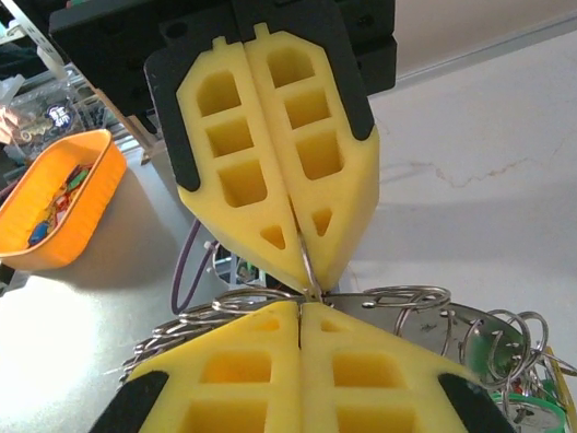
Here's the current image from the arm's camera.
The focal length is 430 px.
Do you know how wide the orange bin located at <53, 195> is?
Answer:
23.8 centimetres.
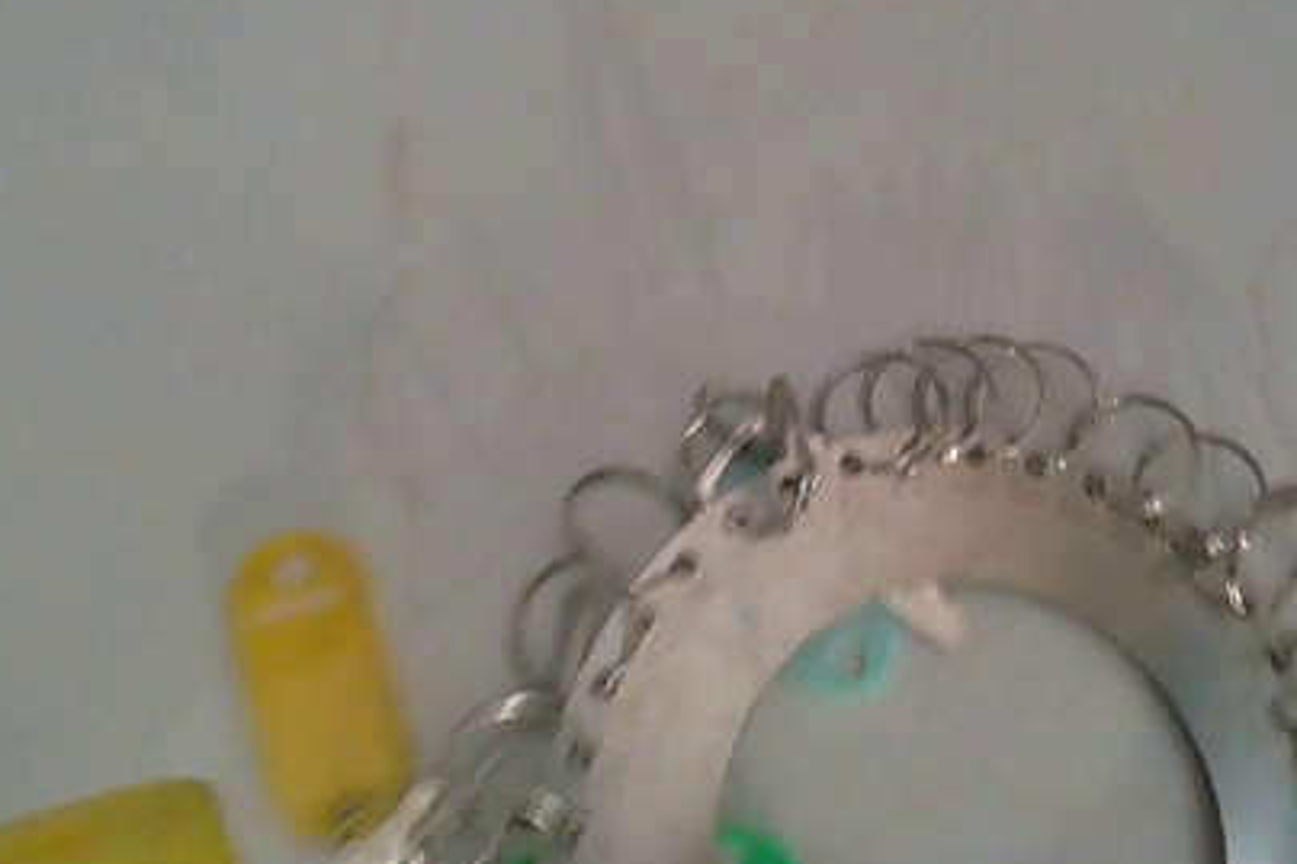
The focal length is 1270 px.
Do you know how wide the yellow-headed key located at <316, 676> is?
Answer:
2.1 centimetres.
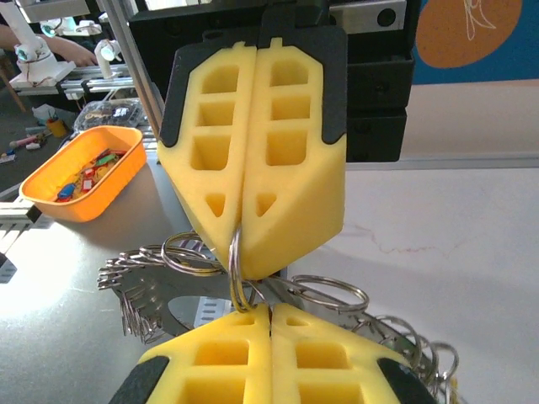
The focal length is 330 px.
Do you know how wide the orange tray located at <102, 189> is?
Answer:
24.5 centimetres.
